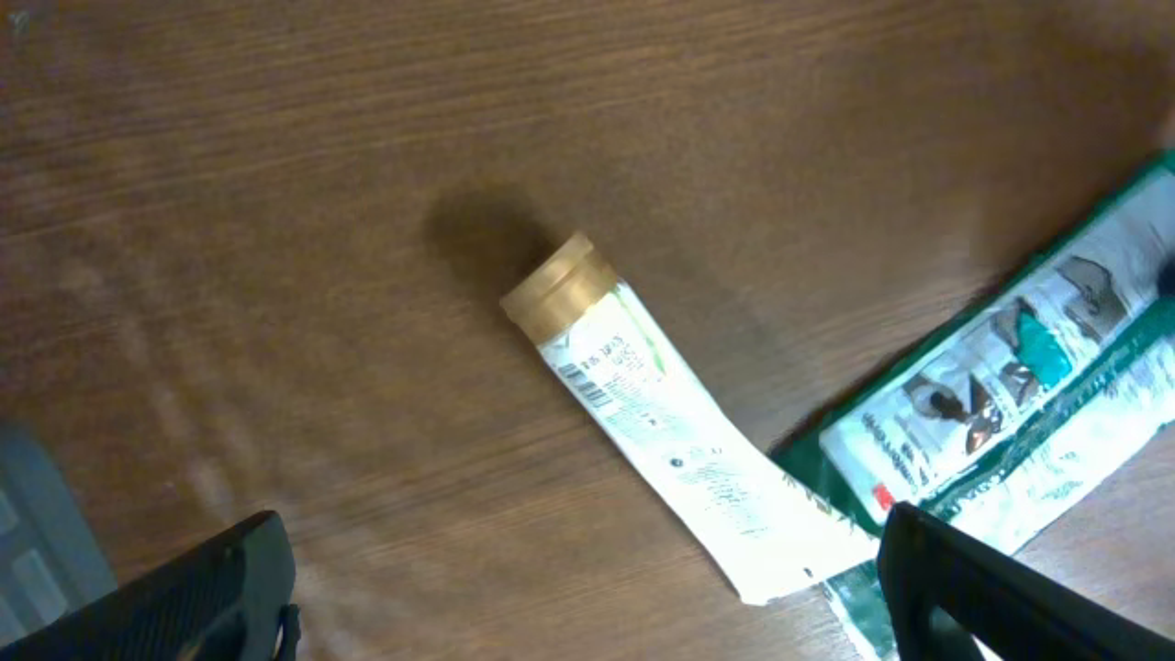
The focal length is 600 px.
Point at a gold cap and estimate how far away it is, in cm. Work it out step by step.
Position in the image: (573, 281)
Endpoints: (520, 326), (600, 256)
Size in pixels = √((600 − 520)² + (326 − 256)²) = 106 px
Real size ≈ 4.4 cm
Distance = focal length × real size / size in pixels = 600 × 4.4 / 106 = 24.9 cm
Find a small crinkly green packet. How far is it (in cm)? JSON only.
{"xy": [1010, 414], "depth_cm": 32.2}
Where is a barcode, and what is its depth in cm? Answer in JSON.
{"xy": [593, 393], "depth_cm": 25.4}
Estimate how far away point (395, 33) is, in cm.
26.4
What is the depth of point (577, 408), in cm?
29.4
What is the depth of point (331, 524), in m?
0.28
